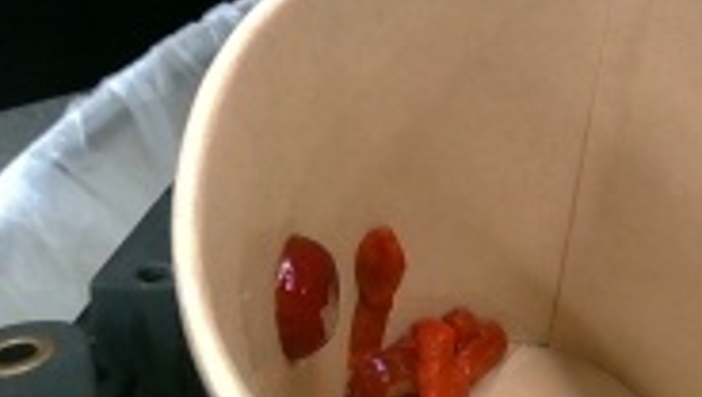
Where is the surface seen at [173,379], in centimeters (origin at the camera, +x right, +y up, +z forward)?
(-1.6, -1.6, 7.9)

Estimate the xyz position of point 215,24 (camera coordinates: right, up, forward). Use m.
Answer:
(-0.044, 0.058, 0.281)

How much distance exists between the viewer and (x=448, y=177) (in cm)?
13.5

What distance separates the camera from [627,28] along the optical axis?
0.352ft

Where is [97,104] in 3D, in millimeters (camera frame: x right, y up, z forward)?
(-74, 28, 256)

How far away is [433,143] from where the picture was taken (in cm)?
12.7

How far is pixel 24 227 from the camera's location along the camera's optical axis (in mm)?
235

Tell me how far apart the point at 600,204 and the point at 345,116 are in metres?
0.054

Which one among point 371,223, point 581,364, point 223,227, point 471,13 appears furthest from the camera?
point 581,364

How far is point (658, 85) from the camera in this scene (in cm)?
10.9

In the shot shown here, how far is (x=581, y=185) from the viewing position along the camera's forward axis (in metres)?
0.137

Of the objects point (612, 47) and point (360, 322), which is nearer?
point (612, 47)

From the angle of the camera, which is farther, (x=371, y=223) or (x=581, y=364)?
(x=581, y=364)

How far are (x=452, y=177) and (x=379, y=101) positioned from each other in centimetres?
2.8

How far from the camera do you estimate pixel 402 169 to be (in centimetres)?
12.7

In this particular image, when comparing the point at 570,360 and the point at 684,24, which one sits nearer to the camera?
the point at 684,24

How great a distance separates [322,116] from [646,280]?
0.226 ft

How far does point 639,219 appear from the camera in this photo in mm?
130

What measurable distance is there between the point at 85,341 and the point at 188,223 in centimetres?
1.2

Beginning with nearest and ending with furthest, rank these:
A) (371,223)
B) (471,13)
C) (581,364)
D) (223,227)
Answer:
(223,227), (471,13), (371,223), (581,364)

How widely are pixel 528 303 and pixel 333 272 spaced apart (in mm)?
61

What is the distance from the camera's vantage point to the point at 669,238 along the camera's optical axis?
0.124m
